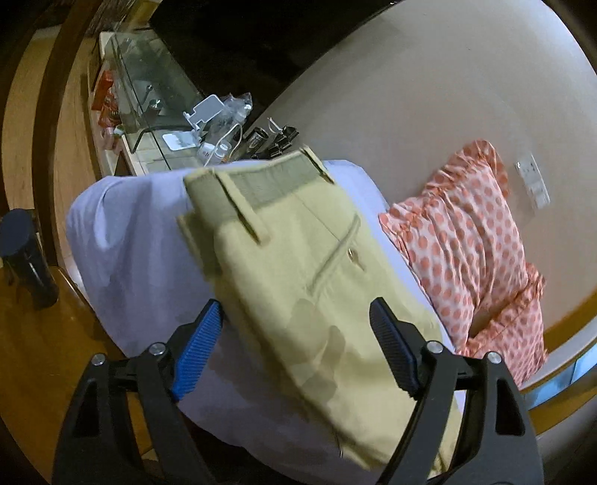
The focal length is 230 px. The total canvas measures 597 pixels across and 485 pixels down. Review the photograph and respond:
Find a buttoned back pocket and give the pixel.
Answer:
(339, 246)

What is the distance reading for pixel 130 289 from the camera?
0.473 feet

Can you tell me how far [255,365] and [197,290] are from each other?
2.11 inches

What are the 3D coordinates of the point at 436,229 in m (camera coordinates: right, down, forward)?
(0.309, -0.034, 0.445)

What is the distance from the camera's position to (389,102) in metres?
0.533

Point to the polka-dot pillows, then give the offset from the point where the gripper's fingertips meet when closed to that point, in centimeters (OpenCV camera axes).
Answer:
[470, 231], offset (42.4, -6.6, 31.7)

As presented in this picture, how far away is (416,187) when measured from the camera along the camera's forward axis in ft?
1.899

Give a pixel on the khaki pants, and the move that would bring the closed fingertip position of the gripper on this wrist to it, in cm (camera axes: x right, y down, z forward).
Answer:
(306, 269), offset (0.6, -1.9, 1.5)

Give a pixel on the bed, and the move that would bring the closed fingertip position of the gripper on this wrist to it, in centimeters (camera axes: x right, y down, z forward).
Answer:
(126, 238), offset (-12.0, -3.9, -0.3)

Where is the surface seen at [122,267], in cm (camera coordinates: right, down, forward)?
(-13.4, 1.8, 13.7)

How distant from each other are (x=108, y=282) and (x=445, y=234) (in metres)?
0.583

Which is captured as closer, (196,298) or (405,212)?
(196,298)

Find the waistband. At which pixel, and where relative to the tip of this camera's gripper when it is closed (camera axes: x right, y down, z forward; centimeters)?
(258, 183), offset (-2.8, -7.7, 2.4)

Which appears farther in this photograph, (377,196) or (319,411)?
(377,196)

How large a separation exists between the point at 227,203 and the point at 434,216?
1.601 ft

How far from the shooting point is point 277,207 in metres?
0.158

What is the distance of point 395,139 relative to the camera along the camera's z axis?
0.565 m

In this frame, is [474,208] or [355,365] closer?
[355,365]

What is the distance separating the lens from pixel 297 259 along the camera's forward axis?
0.144 metres

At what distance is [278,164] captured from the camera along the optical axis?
0.621ft

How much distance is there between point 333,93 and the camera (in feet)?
1.939

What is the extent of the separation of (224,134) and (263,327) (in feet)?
1.893
